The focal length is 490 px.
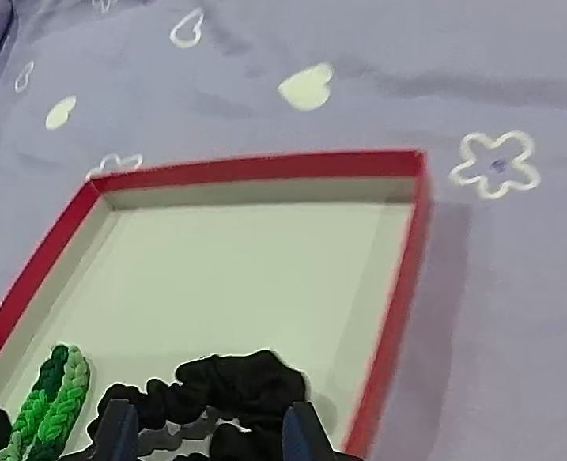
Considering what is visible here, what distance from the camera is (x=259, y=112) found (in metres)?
0.31

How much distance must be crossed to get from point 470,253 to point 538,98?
3.91 inches

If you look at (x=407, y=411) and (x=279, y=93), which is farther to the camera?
(x=279, y=93)

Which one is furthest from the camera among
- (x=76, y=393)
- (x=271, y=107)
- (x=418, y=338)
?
(x=271, y=107)

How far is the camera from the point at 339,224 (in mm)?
226

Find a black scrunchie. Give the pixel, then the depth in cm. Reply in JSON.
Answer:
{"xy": [217, 433], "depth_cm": 15.3}

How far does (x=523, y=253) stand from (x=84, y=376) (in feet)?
0.67

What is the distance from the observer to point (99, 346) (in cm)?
22.8

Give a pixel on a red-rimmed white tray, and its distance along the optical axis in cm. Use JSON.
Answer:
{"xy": [28, 299], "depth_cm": 25.4}

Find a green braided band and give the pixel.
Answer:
[54, 414]

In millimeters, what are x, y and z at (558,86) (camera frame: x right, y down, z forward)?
(144, -77, 215)

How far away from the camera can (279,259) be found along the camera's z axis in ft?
0.73

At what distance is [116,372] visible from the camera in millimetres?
212

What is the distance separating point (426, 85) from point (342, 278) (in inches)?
5.12

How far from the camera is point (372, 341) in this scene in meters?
0.18

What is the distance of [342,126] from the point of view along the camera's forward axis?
275mm

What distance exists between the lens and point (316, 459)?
9.5cm

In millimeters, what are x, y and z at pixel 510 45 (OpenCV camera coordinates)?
(131, -106, 241)

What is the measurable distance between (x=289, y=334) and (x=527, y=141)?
145 millimetres

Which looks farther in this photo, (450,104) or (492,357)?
(450,104)
